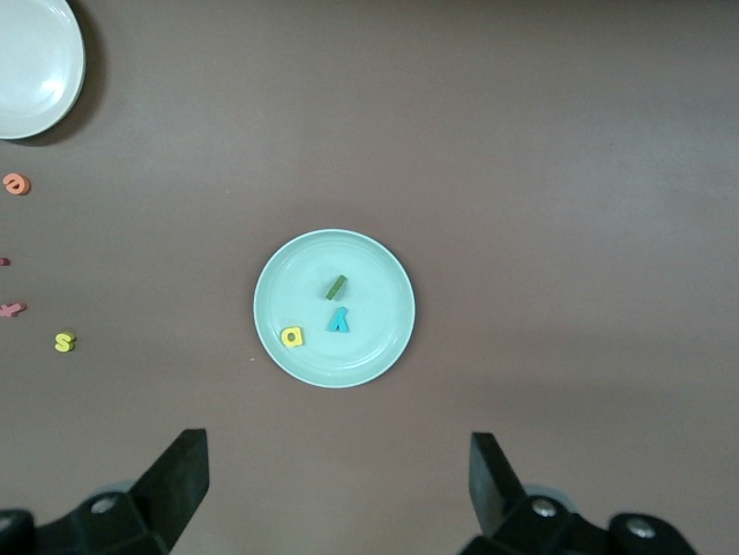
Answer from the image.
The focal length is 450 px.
- Kindly provide the distance between the surface at (530, 341) and the surface at (374, 385).
- 21 centimetres
- What is the distance between the surface at (184, 502) and the surface at (618, 322), measured point to point?
- 57 centimetres
- What distance separates the surface at (184, 502) from the camera?
- 13 centimetres
- How far is it from the surface at (217, 367) over to the surface at (411, 273)?
- 28 centimetres
- So how far away from us is the surface at (374, 385) in this picture?
- 59 centimetres
